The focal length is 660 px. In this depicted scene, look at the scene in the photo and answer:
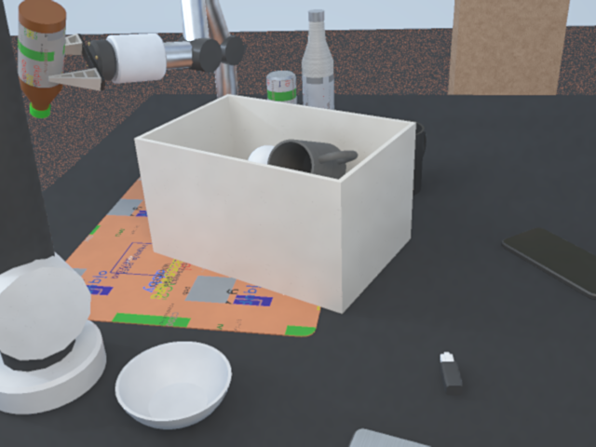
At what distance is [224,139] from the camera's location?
994 mm

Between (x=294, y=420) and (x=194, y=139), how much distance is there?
1.493 ft

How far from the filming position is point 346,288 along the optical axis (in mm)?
770

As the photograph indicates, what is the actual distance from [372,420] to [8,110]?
0.431m

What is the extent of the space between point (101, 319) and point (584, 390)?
53.3cm

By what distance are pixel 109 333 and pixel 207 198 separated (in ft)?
0.655

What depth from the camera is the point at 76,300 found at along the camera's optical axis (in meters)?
0.635

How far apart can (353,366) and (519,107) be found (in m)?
0.883

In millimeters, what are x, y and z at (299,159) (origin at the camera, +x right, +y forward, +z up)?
(2, 897, 87)

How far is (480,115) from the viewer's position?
4.414 ft

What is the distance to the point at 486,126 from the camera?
129.3 centimetres

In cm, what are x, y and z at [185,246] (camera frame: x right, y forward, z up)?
(-15.0, 87.5, -3.1)

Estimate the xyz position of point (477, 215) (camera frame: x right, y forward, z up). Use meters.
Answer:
(0.263, 0.976, 0.012)

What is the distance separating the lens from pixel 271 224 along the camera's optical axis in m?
0.774

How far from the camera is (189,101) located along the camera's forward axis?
4.974 ft

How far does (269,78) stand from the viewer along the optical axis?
46.82 inches

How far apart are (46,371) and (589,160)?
3.023ft

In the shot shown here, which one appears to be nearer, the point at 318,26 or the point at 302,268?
the point at 302,268

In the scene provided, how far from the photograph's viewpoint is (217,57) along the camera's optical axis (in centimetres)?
107.1
